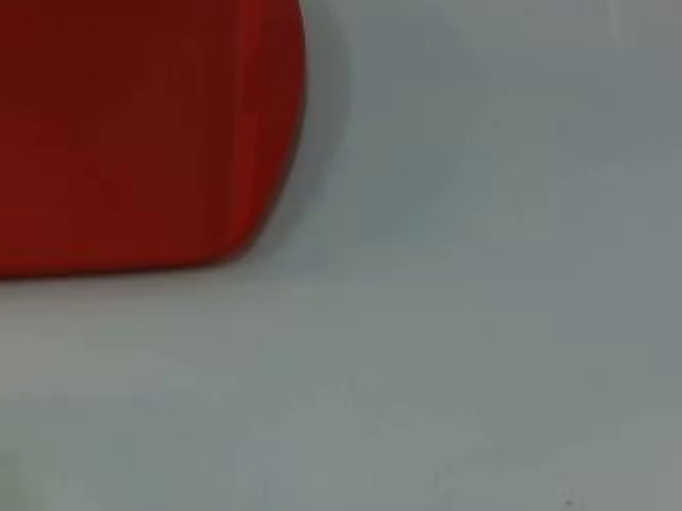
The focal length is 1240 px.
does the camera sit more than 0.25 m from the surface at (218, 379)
Yes.
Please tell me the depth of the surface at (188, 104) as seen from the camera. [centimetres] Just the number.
63.8
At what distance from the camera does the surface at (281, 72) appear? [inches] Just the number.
24.8
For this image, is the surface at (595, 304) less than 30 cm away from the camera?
No.
